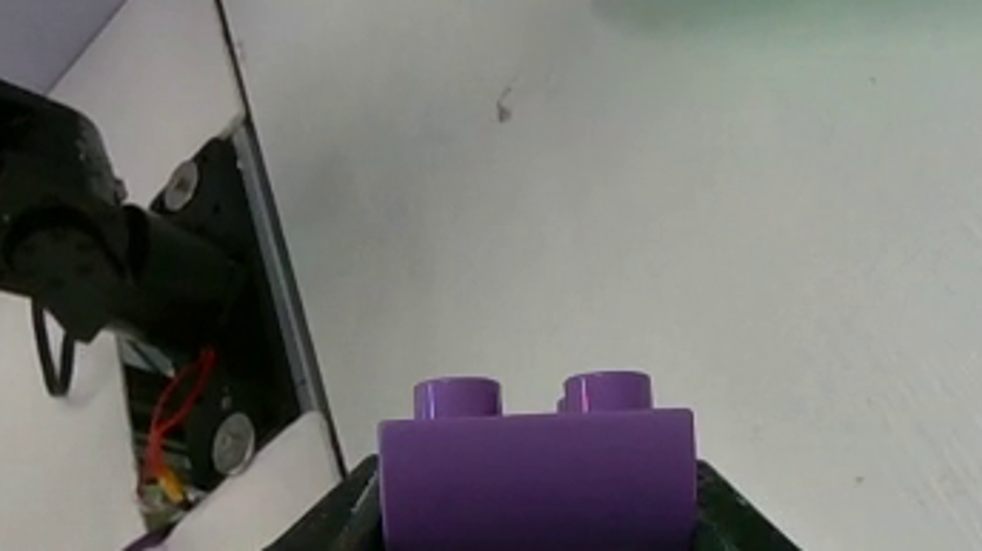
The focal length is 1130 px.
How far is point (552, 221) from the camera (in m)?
0.457
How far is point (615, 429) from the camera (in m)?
0.124
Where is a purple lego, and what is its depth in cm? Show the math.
Position in the image: (575, 501)
Edge pixels: (380, 495), (694, 483)
Size in the image = sqrt((694 - 380)^2 + (495 - 483)^2) = 314 px
True size: about 3.4 cm
Depth = focal length * true size / size in the image = 1130 * 3.4 / 314 = 12.2 cm
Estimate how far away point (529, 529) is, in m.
0.122
